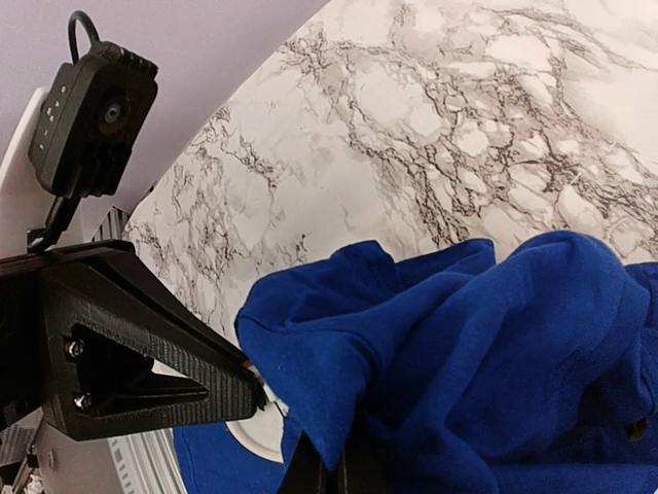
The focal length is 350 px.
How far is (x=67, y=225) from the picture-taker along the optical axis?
115mm

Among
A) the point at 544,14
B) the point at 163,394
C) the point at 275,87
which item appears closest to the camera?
the point at 163,394

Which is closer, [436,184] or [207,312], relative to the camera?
[436,184]

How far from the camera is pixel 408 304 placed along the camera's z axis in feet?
0.416

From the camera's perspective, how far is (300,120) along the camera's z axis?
326 mm

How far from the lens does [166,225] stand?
39.6 cm

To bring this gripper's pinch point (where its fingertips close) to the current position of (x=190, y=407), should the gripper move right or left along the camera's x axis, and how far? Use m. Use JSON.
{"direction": "left", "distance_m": 0.043}

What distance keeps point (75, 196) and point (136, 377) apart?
7.4 cm

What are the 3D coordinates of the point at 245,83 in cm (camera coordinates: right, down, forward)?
(-9.5, -20.2, 40.8)

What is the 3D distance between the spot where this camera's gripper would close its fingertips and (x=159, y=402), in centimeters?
5.7

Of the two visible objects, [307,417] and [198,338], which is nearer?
[307,417]

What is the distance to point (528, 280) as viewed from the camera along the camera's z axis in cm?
12.8

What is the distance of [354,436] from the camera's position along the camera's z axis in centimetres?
7.5

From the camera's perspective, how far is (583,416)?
0.122m

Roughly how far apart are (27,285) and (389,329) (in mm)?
120

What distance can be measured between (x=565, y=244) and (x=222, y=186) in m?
0.315

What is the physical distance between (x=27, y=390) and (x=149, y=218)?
36.4 cm

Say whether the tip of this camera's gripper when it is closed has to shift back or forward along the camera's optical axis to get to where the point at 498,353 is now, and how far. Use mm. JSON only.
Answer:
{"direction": "forward", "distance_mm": 34}

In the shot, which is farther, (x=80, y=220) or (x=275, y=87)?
(x=275, y=87)

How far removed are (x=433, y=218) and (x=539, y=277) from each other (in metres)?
0.102

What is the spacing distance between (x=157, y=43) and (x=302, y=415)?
18.65 inches

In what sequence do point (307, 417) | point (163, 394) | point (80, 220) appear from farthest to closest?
point (80, 220) > point (163, 394) > point (307, 417)

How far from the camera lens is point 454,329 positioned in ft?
0.387

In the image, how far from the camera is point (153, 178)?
50.0 cm

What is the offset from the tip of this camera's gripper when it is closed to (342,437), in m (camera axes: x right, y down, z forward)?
(0.004, -0.008, -0.020)

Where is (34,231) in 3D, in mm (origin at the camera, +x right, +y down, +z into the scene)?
(-111, -5, 107)

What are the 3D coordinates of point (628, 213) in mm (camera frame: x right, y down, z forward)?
(183, -19, 155)
